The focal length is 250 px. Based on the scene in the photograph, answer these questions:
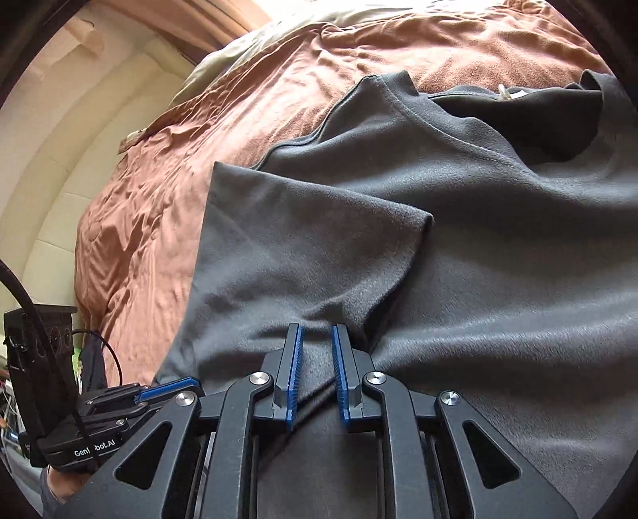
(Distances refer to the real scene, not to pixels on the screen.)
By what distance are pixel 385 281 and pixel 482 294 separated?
4.4cm

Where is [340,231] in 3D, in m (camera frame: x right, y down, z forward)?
(0.012, -0.017, 0.125)

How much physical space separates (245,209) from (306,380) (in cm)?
11.9

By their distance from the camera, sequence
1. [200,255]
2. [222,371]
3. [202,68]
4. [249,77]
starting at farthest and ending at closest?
[202,68] > [249,77] > [200,255] > [222,371]

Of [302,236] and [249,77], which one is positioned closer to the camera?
[302,236]

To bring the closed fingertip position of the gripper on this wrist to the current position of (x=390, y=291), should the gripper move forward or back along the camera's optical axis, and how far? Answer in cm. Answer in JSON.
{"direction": "back", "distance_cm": 2.5}

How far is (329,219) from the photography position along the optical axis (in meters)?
0.128

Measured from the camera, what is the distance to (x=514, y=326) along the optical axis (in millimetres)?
69

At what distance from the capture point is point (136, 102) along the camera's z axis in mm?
781

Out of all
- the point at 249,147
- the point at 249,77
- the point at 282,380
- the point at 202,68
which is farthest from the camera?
the point at 202,68

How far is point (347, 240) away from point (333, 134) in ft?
0.260

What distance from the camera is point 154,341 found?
21.6 cm

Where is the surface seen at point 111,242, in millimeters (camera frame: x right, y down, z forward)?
(-461, -52, 412)

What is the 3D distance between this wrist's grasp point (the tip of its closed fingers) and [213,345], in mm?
67

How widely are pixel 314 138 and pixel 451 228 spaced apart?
115mm

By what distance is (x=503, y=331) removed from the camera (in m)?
0.071

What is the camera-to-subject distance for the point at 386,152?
0.124 metres

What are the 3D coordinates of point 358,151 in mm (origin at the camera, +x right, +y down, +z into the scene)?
(24, -67, 133)

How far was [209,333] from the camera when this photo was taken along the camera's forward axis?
145 millimetres

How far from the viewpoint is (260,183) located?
159 millimetres

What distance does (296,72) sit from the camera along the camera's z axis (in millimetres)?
298

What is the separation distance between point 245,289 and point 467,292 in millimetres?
119

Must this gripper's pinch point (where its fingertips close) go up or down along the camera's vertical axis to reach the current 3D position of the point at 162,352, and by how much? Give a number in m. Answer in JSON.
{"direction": "down", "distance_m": 0.049}

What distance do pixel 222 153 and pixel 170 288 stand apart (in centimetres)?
17.4

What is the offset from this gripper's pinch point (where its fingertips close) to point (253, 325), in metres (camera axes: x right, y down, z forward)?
(-0.036, -0.003, 0.002)

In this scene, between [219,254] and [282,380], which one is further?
[219,254]

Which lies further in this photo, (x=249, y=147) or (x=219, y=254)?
(x=249, y=147)
